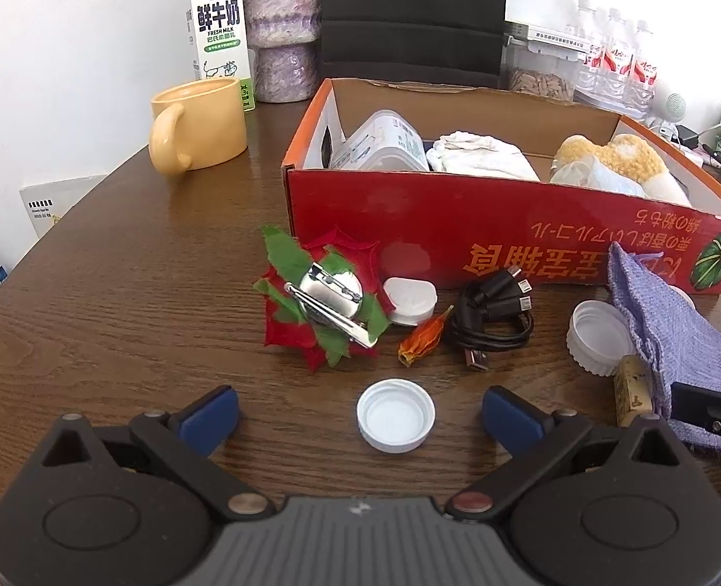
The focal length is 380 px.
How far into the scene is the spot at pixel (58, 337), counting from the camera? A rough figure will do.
around 7in

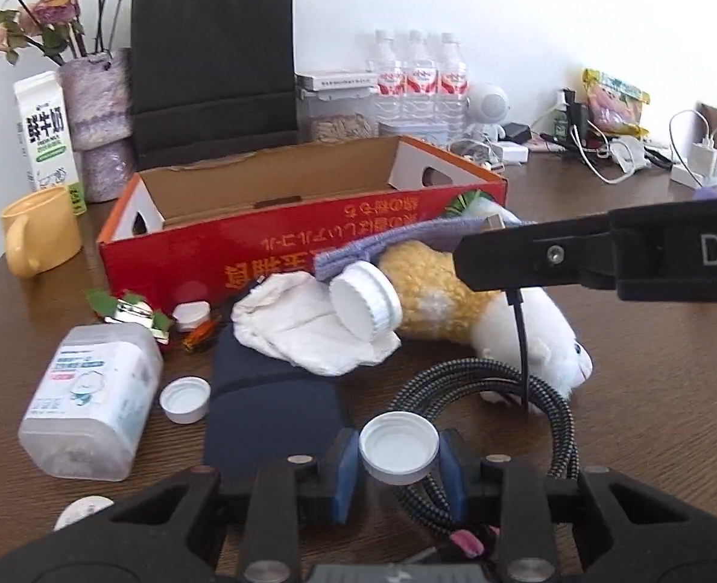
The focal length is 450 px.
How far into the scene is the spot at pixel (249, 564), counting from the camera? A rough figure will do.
around 2in

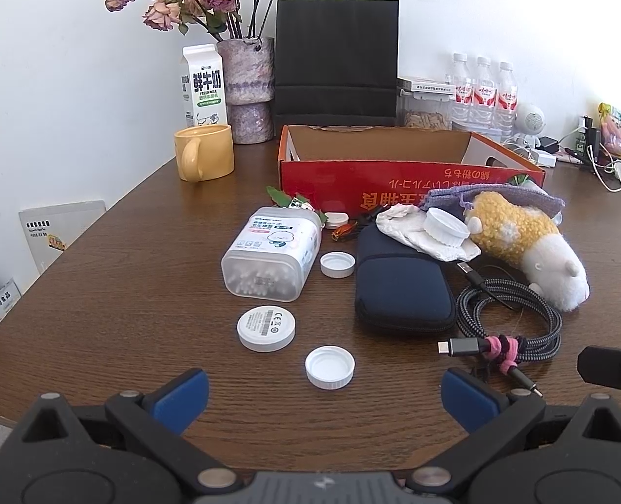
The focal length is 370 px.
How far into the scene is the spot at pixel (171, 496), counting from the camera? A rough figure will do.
around 2in

